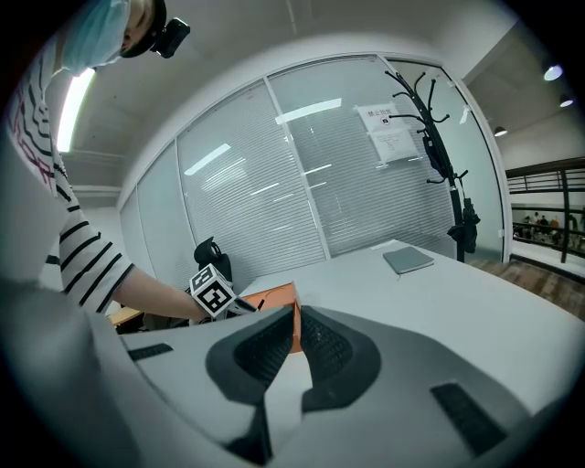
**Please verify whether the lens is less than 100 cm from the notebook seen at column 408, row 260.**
yes

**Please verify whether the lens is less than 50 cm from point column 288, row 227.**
no

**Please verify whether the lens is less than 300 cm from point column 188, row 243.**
yes

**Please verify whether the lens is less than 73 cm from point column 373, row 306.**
yes

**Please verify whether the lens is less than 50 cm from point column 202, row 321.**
yes

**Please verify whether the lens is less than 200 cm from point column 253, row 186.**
yes

